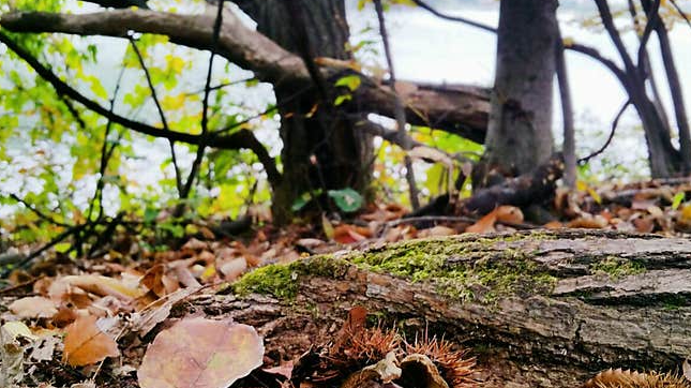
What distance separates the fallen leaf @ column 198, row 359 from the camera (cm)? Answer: ~35.0 cm.
